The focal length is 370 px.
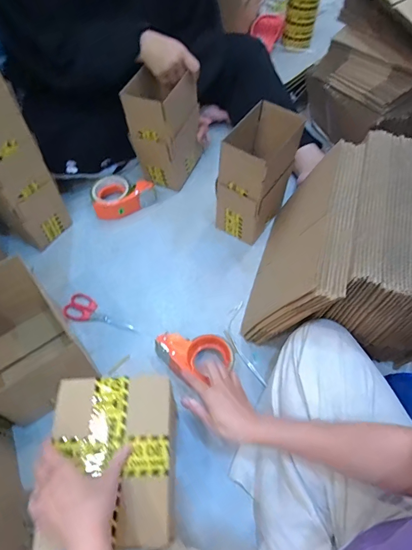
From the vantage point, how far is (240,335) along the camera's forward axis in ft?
2.459

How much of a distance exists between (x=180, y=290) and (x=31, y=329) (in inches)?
12.40

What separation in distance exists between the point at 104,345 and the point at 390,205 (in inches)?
22.66

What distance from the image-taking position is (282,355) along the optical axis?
62.9cm

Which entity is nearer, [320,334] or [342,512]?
[342,512]

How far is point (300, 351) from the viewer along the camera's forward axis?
596 millimetres

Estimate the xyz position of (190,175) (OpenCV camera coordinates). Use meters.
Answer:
(-0.041, -0.262, 0.982)

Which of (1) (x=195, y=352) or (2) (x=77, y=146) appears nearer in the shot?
(1) (x=195, y=352)

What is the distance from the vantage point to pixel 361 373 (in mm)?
558

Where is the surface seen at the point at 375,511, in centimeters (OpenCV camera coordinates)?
(22.4, 31.2, 49.3)

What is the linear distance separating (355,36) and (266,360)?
719 millimetres

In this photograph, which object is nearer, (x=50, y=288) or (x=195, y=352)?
(x=195, y=352)

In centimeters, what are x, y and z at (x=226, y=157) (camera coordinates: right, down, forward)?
(3.9, -22.2, 70.6)

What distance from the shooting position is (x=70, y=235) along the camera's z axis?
87.8 cm

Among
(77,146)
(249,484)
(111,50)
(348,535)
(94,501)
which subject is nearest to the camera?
(94,501)

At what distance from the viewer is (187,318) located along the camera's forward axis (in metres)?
0.767

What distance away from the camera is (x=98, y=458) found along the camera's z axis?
472 mm

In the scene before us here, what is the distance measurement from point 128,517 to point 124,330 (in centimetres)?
36.8

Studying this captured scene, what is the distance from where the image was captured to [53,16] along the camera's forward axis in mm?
792

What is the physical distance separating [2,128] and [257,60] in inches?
26.31

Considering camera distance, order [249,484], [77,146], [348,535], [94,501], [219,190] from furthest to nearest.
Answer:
1. [77,146]
2. [219,190]
3. [249,484]
4. [348,535]
5. [94,501]

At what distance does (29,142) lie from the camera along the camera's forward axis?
2.243 ft

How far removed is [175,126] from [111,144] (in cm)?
25.3
